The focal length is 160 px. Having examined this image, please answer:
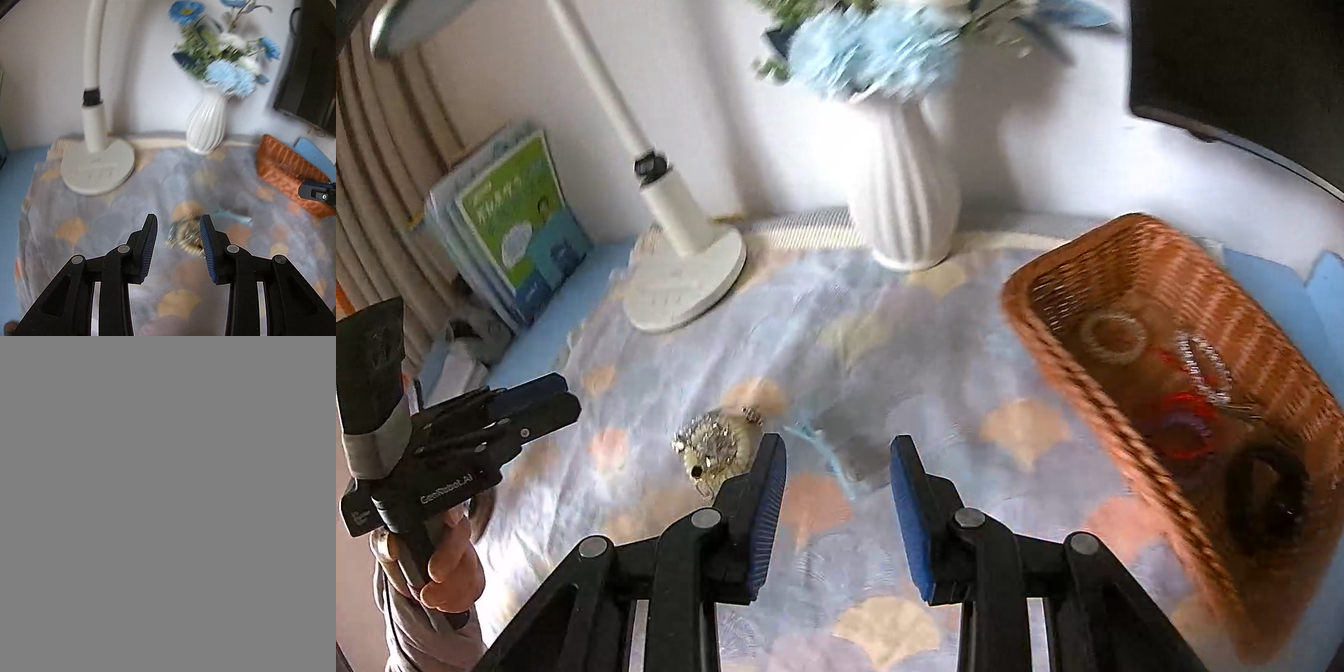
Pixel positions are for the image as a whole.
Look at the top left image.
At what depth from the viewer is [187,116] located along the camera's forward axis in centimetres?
40.7

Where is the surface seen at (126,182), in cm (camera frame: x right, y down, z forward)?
(-7.6, 2.6, 28.4)

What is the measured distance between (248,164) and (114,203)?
0.334 metres

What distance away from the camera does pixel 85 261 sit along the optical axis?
0.211 feet

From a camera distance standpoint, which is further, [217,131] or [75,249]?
[217,131]

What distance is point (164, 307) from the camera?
5.47 inches

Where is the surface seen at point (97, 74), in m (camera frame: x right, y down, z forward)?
(-0.123, -0.159, 0.218)

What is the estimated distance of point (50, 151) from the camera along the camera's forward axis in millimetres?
296

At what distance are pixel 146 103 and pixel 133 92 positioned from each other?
0.149ft

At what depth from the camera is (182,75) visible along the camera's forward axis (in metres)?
0.329

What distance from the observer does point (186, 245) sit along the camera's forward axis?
203 mm

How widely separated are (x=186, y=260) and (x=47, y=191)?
0.897ft

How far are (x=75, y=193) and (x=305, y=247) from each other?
18.39 inches

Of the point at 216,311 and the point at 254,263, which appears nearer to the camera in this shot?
the point at 254,263

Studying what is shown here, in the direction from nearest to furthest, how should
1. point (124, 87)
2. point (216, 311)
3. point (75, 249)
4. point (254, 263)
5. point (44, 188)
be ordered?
point (254, 263)
point (216, 311)
point (75, 249)
point (44, 188)
point (124, 87)

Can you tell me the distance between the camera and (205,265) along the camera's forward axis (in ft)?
0.618

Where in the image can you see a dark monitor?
(320, 85)

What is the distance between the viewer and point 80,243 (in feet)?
0.606
